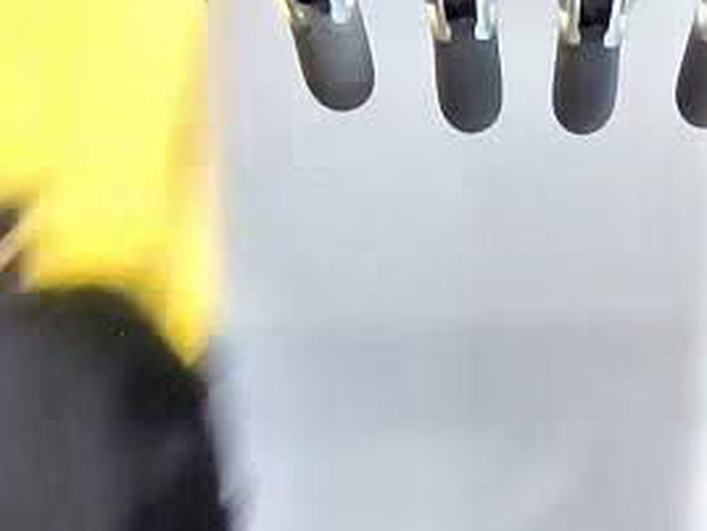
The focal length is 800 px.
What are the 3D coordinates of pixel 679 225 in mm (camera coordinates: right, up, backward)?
(238, 32, -557)

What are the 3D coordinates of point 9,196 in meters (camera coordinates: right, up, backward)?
(-0.086, 0.017, -0.243)

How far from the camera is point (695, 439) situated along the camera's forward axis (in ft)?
1.732

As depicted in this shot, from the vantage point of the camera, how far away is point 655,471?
0.528m

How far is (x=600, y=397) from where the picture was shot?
54.5 centimetres

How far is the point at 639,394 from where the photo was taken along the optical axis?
1.775 feet

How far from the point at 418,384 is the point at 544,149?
195 mm

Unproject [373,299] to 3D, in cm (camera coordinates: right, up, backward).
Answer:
(1.5, -2.4, -58.0)

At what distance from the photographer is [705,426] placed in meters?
0.528

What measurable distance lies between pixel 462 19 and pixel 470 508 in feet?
1.450

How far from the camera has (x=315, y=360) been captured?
0.577 metres

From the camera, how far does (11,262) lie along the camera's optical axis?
245 millimetres

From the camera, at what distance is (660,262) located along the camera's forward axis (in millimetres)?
555

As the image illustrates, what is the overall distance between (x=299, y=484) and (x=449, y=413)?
111 mm

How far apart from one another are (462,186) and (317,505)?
245 mm

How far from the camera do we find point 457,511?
1.788 ft
